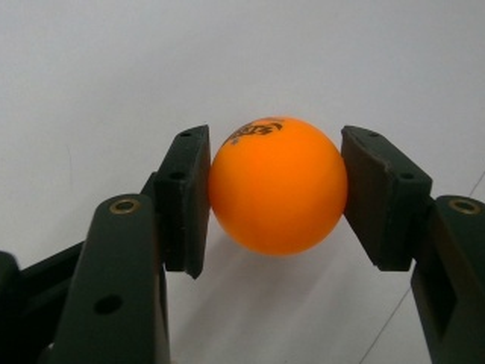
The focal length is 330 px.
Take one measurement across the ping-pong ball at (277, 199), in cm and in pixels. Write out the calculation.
True size: about 4.3 cm
Edge pixels: (277, 117), (277, 254)
Size in pixels = 254 - 117 = 137 px
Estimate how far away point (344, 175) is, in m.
0.105
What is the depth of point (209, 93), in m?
0.158
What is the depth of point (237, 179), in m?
0.097
